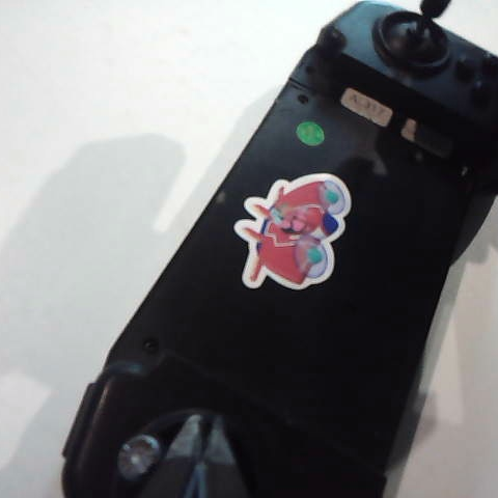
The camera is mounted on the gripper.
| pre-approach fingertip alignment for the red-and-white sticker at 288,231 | 21 millimeters right, 12 millimeters up |
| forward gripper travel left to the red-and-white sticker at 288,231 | 70 millimeters |
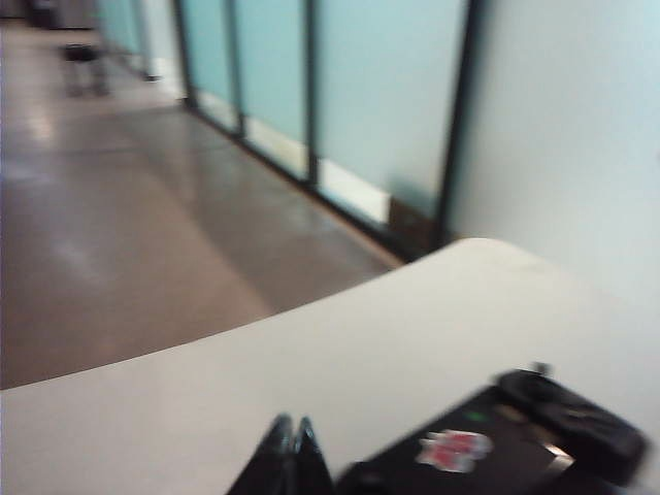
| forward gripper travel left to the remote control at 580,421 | 170 millimeters |
